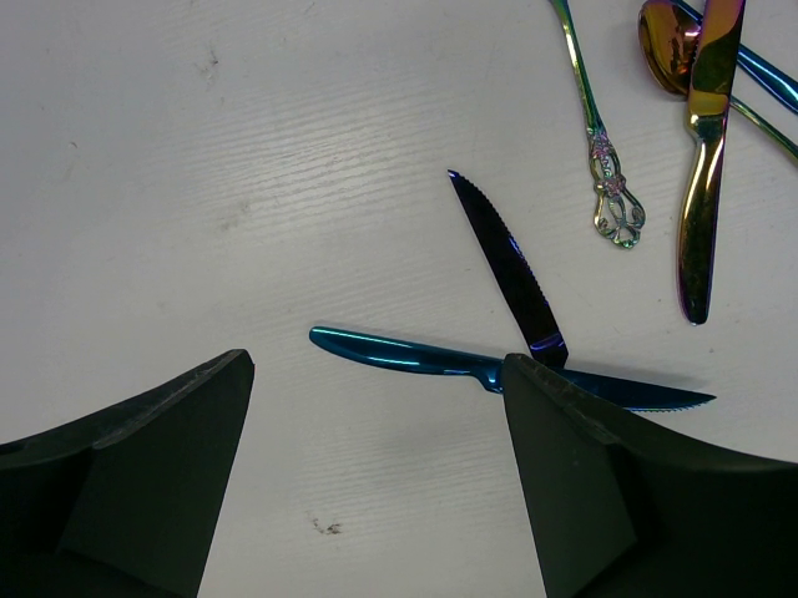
sensor-to-gold spoon at x=668, y=31 distance (millimeters): 235
sideways offset of the gold knife at x=713, y=67 from fingertips (millimeters; use signs: + is right): +163
the gold spoon at x=668, y=31 horizontal offset from tool tip (millimeters; count right as positive): +139
depth of the gold knife at x=713, y=67 (millimeters): 239
